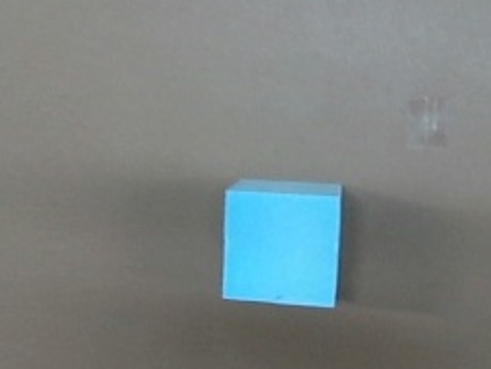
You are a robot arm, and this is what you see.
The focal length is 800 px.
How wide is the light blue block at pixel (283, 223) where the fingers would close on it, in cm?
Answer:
About 6.3 cm.
